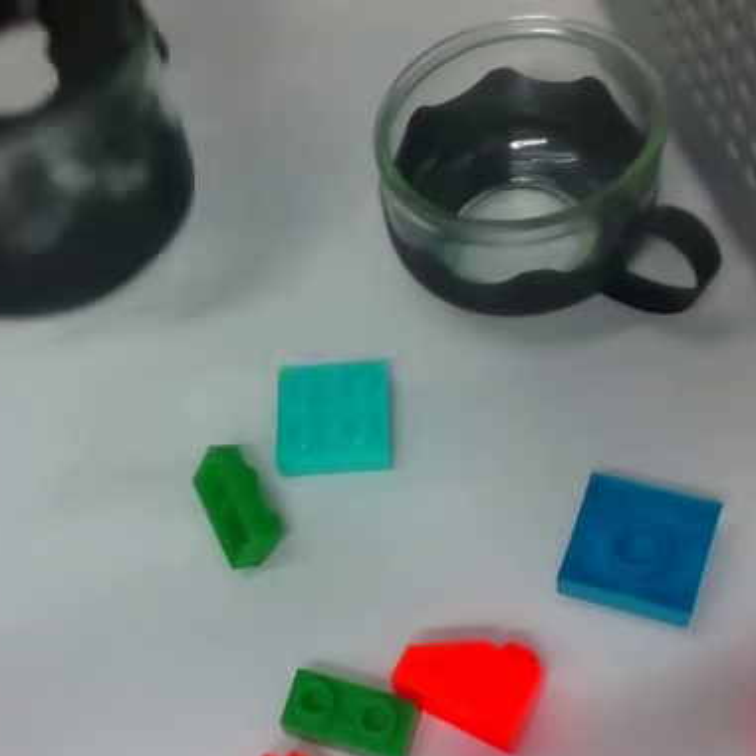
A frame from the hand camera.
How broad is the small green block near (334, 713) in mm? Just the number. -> 16
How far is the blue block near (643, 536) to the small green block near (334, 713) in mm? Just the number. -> 89
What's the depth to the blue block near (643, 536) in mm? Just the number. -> 300
